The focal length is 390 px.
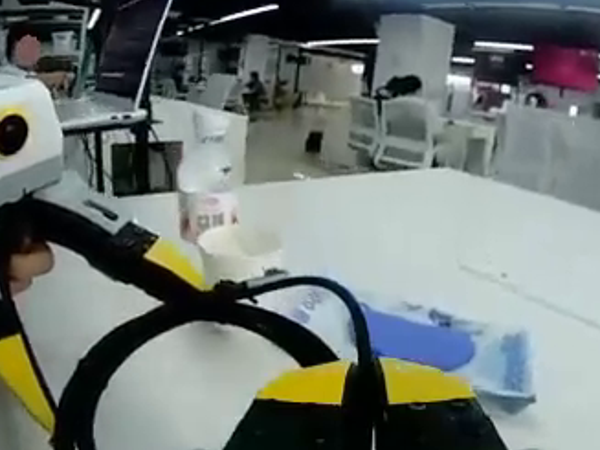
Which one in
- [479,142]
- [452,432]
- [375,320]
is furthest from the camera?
[479,142]

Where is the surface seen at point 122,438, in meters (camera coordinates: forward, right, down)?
(0.207, -0.120, 0.138)

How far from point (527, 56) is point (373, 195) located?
122.68 inches

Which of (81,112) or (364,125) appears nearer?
(81,112)

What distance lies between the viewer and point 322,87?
5070 millimetres

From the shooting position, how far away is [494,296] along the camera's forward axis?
40.2 cm

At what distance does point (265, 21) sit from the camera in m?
5.127

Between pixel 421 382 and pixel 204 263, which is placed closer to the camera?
pixel 421 382

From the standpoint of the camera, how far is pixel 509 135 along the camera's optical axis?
1266 mm

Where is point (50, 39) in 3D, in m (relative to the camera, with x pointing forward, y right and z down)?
(3.681, -3.188, -2.122)

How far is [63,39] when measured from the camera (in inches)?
149.21

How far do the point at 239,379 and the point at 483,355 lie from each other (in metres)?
0.194

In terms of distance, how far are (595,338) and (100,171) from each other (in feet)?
5.566

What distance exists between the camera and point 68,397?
5.25 inches

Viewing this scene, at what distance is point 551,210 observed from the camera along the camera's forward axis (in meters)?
0.768

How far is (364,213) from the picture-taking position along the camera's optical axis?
2.192 feet

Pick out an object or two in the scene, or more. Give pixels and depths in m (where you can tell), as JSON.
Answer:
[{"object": "coiled black cable", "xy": [131, 366]}, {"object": "blue packet", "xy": [444, 344], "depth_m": 0.298}]
